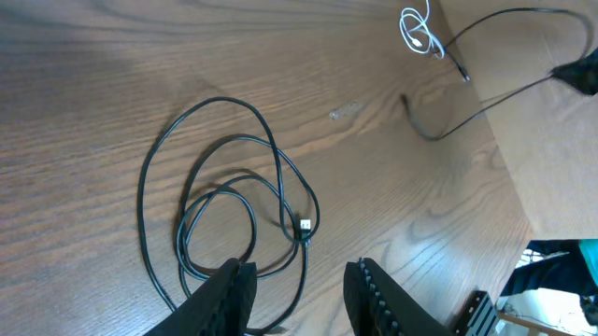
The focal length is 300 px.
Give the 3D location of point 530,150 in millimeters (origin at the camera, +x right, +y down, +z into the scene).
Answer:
(583, -45, 765)

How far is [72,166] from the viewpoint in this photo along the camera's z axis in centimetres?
27.5

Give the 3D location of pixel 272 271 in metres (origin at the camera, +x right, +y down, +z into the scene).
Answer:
(-0.035, 0.124, 0.366)

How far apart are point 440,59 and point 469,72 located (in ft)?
0.455

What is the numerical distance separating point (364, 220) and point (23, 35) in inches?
17.73

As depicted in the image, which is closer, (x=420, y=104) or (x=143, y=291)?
(x=143, y=291)

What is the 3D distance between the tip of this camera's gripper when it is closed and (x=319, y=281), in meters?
0.328

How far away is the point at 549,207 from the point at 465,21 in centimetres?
52.7

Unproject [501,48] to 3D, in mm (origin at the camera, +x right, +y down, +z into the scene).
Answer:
(489, -294, 734)

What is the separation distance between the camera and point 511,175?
816 mm

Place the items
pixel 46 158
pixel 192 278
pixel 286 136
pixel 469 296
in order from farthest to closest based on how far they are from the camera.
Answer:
pixel 469 296 > pixel 286 136 > pixel 192 278 > pixel 46 158

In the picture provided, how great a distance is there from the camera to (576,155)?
701 mm

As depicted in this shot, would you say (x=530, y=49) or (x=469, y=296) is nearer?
(x=469, y=296)

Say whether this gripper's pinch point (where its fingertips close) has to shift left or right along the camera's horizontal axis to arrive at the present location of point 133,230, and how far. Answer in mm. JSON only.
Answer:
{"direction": "left", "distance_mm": 162}

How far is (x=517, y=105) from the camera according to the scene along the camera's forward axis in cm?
75.2

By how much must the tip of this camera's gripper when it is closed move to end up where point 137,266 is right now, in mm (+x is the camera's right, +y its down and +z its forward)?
(-155, 60, 193)

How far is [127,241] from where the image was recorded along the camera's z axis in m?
0.288

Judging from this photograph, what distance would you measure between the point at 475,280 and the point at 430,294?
0.514 feet

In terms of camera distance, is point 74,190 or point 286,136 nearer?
point 74,190

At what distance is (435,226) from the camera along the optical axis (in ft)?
1.880

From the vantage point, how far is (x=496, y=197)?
0.740 metres

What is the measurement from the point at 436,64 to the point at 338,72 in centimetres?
33.4

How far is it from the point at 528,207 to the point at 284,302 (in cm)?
77.9

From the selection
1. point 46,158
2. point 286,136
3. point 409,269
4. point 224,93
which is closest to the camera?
point 46,158

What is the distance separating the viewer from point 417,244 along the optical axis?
53.1 cm

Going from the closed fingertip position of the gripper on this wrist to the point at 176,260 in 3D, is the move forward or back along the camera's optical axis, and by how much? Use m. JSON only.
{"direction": "forward", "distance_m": 0.214}

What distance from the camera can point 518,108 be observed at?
29.63 inches
